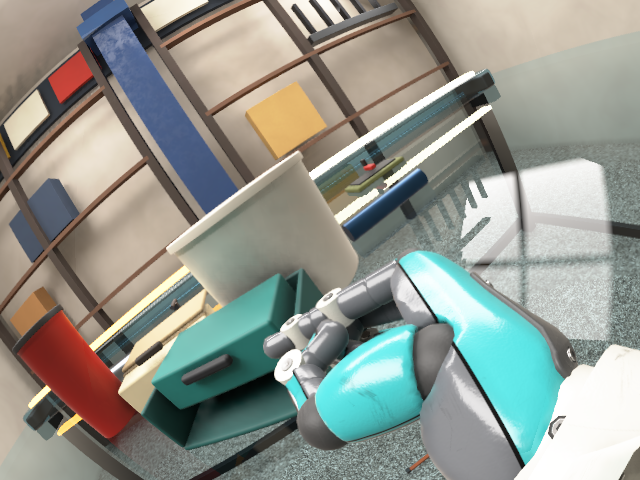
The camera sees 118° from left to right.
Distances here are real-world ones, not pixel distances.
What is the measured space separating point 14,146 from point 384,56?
3071 mm

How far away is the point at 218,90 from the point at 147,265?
4.264ft

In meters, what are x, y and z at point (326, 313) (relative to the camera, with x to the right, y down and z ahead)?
(0.002, 0.024, 0.099)

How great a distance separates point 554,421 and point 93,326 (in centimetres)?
268.5

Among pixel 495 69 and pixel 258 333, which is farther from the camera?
pixel 495 69

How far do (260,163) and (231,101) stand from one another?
51.1cm

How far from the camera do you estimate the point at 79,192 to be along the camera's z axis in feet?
5.81

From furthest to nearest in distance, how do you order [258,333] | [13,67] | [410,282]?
1. [13,67]
2. [258,333]
3. [410,282]

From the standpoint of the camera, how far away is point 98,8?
127.7cm

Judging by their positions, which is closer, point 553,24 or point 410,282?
point 410,282

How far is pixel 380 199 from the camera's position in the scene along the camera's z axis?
0.41m

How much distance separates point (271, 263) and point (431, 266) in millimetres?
215

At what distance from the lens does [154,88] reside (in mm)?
1518

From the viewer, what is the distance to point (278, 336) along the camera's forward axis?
10.5 centimetres

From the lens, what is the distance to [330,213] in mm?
333

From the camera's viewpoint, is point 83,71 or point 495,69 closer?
point 83,71

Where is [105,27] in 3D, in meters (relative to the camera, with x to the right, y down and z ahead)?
(-1.375, -1.362, 1.329)

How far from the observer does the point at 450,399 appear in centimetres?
4.4

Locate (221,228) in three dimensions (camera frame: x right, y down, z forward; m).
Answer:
(-0.085, -0.010, 0.259)

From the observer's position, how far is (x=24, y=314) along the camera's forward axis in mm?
1517

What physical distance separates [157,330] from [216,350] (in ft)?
0.91

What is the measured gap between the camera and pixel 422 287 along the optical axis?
0.226 ft

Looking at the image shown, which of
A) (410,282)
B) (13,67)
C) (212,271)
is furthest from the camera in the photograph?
(13,67)
